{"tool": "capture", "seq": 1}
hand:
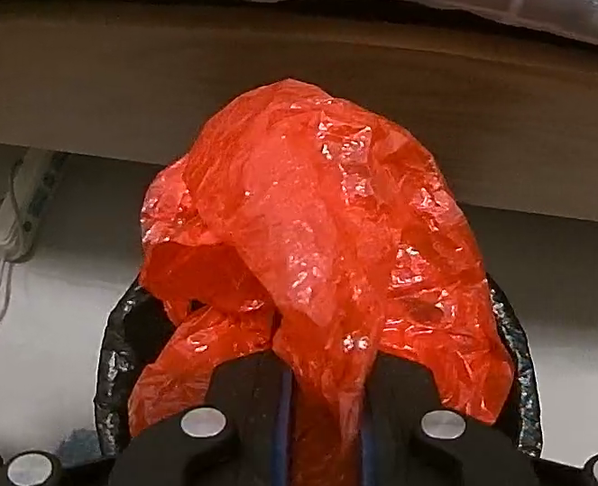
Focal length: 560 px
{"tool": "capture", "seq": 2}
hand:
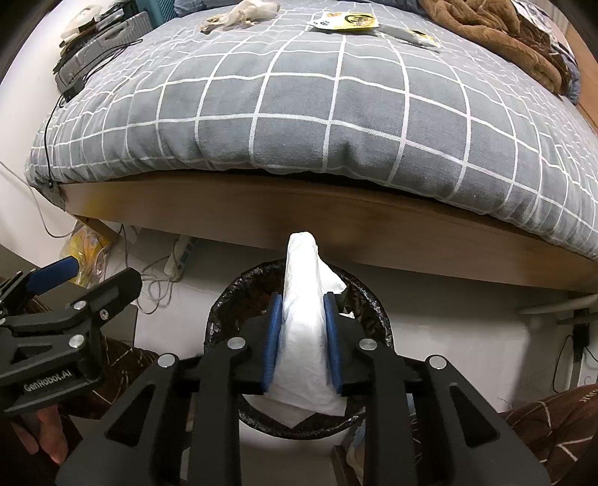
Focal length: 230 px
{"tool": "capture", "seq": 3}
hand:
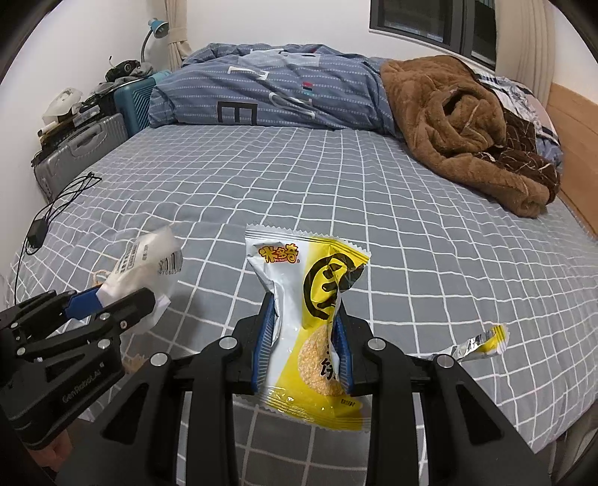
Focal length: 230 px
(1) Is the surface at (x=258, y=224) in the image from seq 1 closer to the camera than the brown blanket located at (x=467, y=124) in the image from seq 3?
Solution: Yes.
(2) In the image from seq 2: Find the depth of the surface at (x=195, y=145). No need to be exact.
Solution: Roughly 6 in.
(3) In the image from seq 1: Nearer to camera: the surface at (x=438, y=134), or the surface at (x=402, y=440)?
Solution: The surface at (x=402, y=440).
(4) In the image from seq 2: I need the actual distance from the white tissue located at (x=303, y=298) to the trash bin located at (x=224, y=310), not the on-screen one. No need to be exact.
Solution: Roughly 11 in.
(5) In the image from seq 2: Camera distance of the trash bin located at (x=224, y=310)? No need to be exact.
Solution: Roughly 13 in.
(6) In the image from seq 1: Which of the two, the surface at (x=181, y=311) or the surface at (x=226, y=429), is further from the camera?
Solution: The surface at (x=181, y=311).
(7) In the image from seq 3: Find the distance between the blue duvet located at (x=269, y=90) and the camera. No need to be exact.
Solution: Roughly 25 in.
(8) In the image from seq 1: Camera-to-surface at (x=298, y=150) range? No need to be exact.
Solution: Roughly 4 in.
